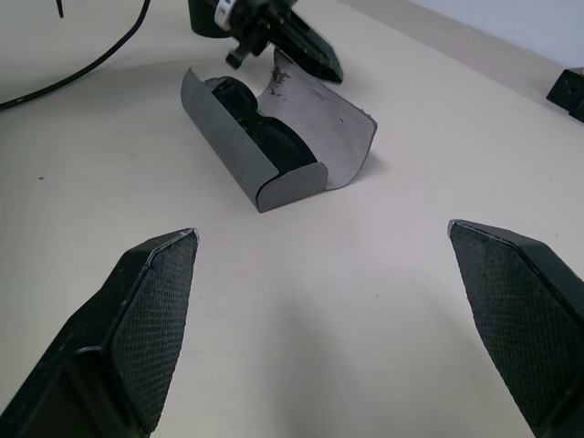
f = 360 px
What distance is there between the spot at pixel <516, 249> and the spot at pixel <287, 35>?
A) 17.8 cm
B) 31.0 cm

B

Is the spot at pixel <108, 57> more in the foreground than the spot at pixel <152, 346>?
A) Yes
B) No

B

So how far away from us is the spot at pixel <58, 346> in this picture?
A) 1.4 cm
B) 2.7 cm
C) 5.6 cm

C

